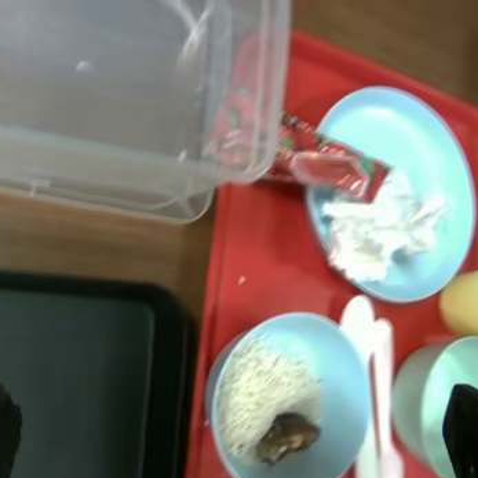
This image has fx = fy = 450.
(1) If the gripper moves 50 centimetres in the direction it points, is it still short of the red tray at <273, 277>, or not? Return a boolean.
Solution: false
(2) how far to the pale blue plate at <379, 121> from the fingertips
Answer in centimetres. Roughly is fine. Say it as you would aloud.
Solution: thirty-six centimetres
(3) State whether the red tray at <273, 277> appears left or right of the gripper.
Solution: right
